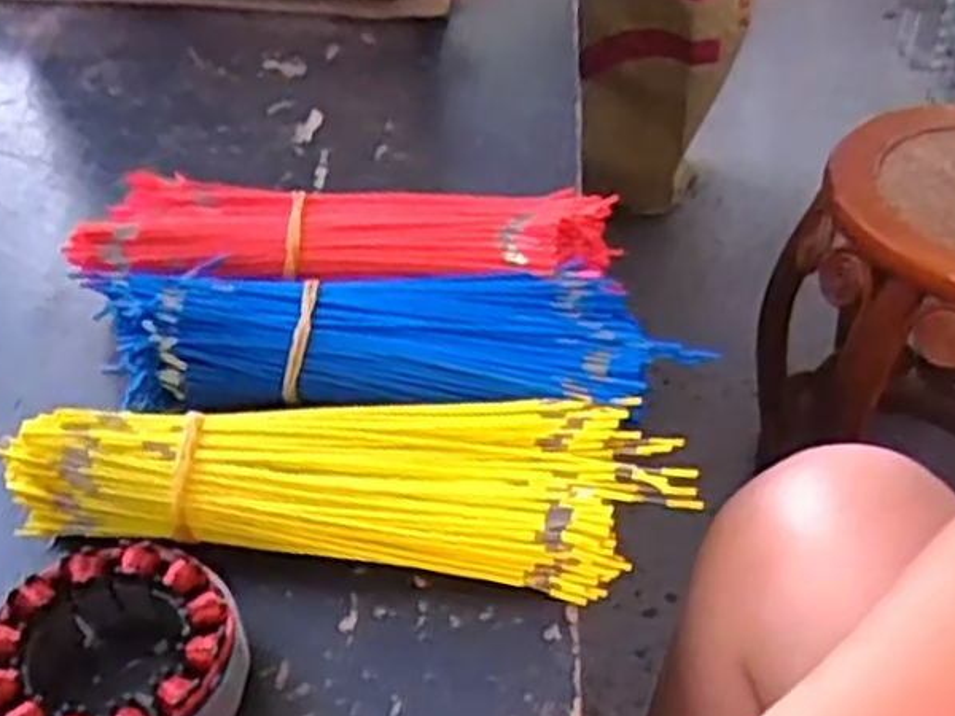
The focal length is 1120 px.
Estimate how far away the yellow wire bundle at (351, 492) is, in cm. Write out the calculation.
Edges: (12, 500), (704, 500)
True size ≈ 29.0 cm
Size in pixels = 704 - 12 = 692 px
Depth = focal length * true size / size in pixels = 1120 * 29.0 / 692 = 46.9 cm
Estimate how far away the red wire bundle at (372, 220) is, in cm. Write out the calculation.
Edges: (68, 234), (613, 249)
True size ≈ 28.2 cm
Size in pixels = sqrt((613 - 68)^2 + (249 - 234)^2) = 545 px
Depth = focal length * true size / size in pixels = 1120 * 28.2 / 545 = 58.0 cm
